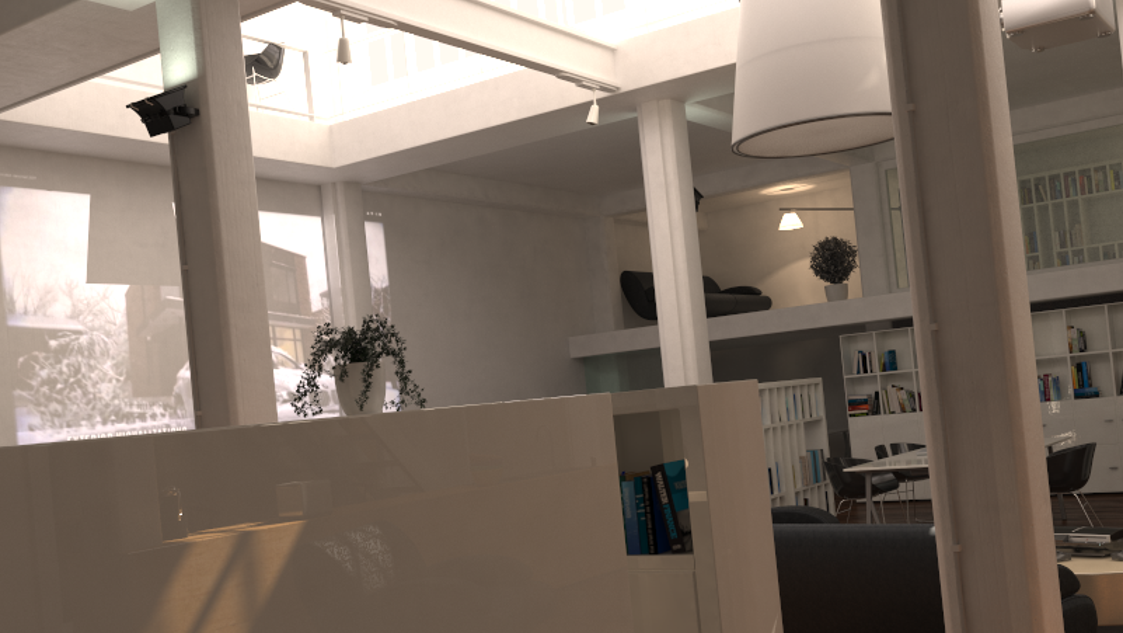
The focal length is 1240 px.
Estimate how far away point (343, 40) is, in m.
9.35
